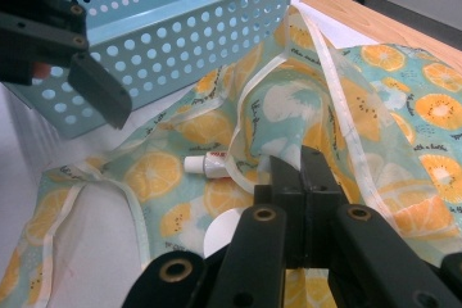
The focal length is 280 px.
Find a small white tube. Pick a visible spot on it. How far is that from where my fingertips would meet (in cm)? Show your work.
Where the fingertips would meet: at (290, 170), depth ≈ 11.2 cm
Small white tube: at (207, 166), depth ≈ 21.9 cm
Ahead = object depth − fingertip depth = 21.9 − 11.2 = 10.7 cm
Right of the fingertips ≈ -5.7 cm
Down from the fingertips ≈ 0.3 cm
Distance = √(ahead² + right² + down²) = √(10.7² + (-5.7)² + 0.3²) = 12.1 cm
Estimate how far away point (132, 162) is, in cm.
24.3
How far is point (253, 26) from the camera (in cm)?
30.5
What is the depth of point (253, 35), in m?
0.313
